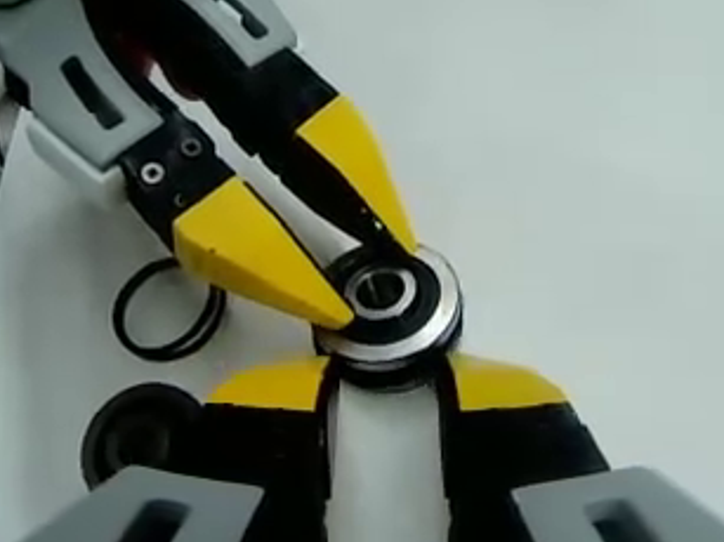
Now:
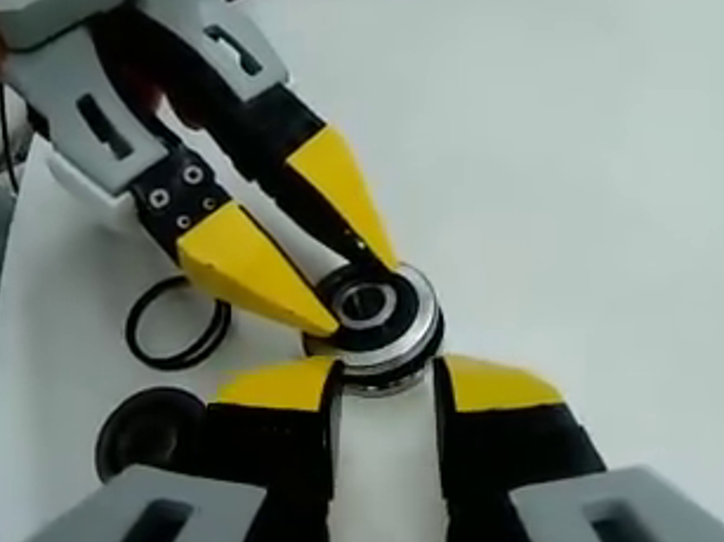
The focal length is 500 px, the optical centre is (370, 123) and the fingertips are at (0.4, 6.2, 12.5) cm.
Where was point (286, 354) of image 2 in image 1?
[292, 348]
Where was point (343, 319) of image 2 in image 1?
[357, 308]
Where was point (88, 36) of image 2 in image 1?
out of view
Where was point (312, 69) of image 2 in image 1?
[317, 38]
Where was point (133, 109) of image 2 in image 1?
[124, 74]
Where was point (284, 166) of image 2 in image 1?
[293, 137]
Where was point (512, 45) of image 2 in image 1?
[524, 19]
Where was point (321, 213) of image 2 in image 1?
[334, 190]
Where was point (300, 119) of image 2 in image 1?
[310, 86]
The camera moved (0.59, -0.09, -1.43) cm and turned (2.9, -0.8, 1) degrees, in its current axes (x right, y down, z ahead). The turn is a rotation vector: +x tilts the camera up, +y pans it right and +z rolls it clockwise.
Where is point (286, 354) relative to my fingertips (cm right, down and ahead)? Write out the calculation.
Same point in image 1: (292, 348)
Lens distortion: too large to triangulate
Depth ~ 15.1 cm
Right of the camera ~ -2.8 cm
Down from the camera ~ 7.7 cm
From the fingertips = (right, down, depth) - fingertips = (-2.8, 7.7, 15.1) - (0.4, 6.2, 12.5) = (-3.2, 1.5, 2.6) cm
Would closing now pinch that exact spot? no
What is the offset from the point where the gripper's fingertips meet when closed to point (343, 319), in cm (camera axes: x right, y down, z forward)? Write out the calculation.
Same point in image 1: (357, 308)
Lens distortion: too large to triangulate
Depth ~ 13.6 cm
Right of the camera ~ -0.8 cm
Down from the camera ~ 5.7 cm
From the fingertips = (right, down, depth) - fingertips = (-0.8, 5.7, 13.6) - (0.4, 6.2, 12.5) = (-1.2, -0.5, 1.1) cm
Would closing now pinch that exact spot? maybe
